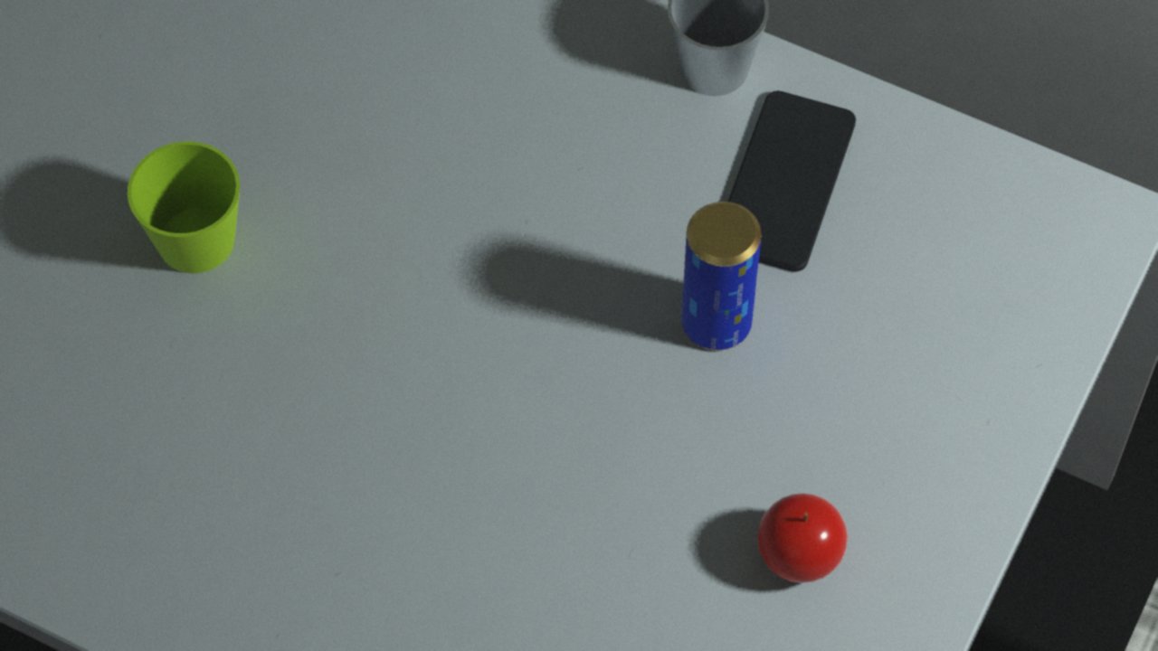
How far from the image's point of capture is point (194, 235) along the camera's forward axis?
206.1cm

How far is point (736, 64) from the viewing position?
2.163m

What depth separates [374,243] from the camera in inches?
84.42

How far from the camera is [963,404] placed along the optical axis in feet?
6.810

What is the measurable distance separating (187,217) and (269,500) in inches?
9.79

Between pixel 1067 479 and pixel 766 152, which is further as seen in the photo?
pixel 1067 479

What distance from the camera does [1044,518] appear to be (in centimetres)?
304.6

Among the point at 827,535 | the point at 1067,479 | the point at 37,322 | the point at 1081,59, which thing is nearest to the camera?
the point at 827,535

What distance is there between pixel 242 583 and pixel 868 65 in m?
0.901

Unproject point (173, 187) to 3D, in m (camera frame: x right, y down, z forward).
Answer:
(-0.307, -0.104, 2.131)

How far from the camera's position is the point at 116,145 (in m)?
2.188

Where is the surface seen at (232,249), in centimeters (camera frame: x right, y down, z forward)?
(-26.4, -5.8, 214.0)

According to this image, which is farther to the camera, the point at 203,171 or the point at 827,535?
the point at 203,171

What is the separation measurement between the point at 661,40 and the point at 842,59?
435mm

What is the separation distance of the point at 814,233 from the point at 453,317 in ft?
0.923

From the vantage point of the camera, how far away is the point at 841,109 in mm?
2191

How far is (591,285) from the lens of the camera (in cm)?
212.6
